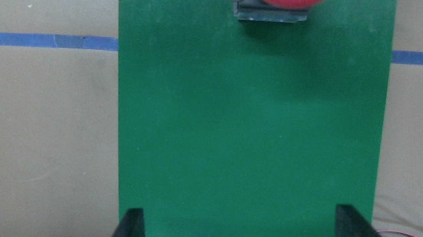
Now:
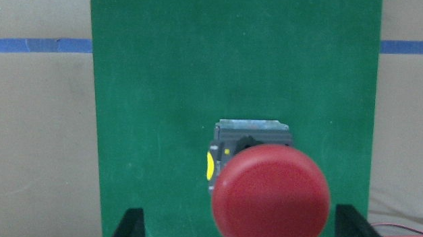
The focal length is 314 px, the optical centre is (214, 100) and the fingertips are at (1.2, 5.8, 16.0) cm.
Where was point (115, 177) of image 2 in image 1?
[132, 168]
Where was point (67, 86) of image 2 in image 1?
[89, 81]
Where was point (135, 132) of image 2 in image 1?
[154, 125]
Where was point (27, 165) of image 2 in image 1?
[48, 155]
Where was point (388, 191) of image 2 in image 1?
[395, 199]
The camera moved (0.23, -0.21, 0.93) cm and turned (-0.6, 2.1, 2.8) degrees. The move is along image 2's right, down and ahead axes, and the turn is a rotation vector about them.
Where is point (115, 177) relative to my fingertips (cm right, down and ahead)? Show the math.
Match in image 1: (132, 168)
Lens distortion: small
With the camera's turn undone = (132, 168) rotated by (0.6, -2.1, -2.8) degrees = (123, 169)
Parallax in x = 123 - 115 = 8 px, too small to triangulate
Estimated depth ~ 16.9 cm
Right of the camera = (x - centre x) * depth / focal length = (115 - 214) * 16.9 / 314 = -5.3 cm
Down from the camera = (y - centre y) * depth / focal length = (177 - 100) * 16.9 / 314 = 4.1 cm
From the fingertips = (right, down, depth) - fingertips = (-5.3, 4.1, 16.9) - (1.2, 5.8, 16.0) = (-6.5, -1.7, 0.9) cm
Is that point where the fingertips would close? no
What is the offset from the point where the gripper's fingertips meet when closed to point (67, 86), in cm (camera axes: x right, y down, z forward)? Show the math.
Match in image 1: (89, 81)
Lens distortion: small
With the camera's turn undone = (89, 81) rotated by (0.6, -2.1, -2.8) degrees = (75, 84)
Parallax in x = 75 - 67 = 8 px, too small to triangulate
Estimated depth ~ 23.4 cm
Right of the camera = (x - centre x) * depth / focal length = (67 - 214) * 23.4 / 314 = -11.0 cm
Down from the camera = (y - centre y) * depth / focal length = (86 - 100) * 23.4 / 314 = -1.0 cm
From the fingertips = (right, down, depth) - fingertips = (-11.0, -1.0, 23.4) - (1.2, 5.8, 16.0) = (-12.2, -6.8, 7.4) cm
Is that point where the fingertips would close? no
